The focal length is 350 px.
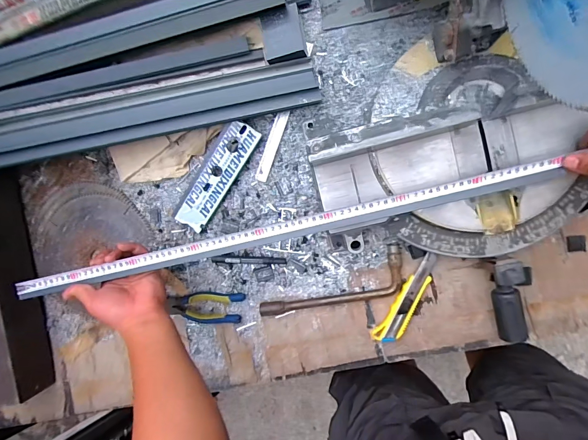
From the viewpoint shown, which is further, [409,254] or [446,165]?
[409,254]

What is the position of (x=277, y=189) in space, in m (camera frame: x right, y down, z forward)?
(-0.030, -0.054, 0.609)

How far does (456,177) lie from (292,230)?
269 mm

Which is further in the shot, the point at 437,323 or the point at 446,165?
the point at 437,323

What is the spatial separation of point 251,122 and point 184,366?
0.400 meters

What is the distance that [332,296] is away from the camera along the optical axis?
1.937ft

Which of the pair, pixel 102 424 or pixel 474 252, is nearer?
pixel 474 252

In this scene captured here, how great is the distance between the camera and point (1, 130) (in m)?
0.577

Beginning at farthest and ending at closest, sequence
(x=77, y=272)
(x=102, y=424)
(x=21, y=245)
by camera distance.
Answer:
1. (x=21, y=245)
2. (x=102, y=424)
3. (x=77, y=272)

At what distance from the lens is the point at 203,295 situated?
645 millimetres

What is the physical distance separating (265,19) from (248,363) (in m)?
0.590

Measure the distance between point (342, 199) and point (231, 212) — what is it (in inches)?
8.68

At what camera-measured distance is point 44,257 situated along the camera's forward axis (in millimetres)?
692

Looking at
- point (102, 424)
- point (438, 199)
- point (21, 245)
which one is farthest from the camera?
point (21, 245)

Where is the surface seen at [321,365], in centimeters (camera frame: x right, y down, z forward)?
(4.8, 25.6, 60.5)

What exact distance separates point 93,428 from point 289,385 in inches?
34.95

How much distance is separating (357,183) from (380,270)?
0.170 metres

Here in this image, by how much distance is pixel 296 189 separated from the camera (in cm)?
60.1

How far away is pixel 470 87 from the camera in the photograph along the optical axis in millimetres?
475

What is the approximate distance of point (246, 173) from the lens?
61.4 cm

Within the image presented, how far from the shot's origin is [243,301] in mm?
625

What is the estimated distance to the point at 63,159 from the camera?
0.669 m

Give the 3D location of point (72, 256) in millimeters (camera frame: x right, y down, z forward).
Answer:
(-434, 72, 675)
